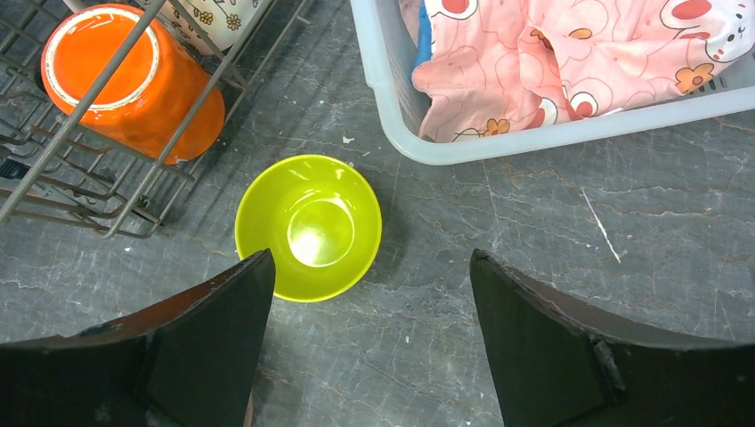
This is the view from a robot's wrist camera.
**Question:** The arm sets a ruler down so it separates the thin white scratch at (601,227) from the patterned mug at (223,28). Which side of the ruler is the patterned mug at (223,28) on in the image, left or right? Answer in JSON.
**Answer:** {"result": "left"}

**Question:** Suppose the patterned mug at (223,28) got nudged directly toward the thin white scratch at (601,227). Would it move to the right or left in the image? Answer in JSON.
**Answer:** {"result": "right"}

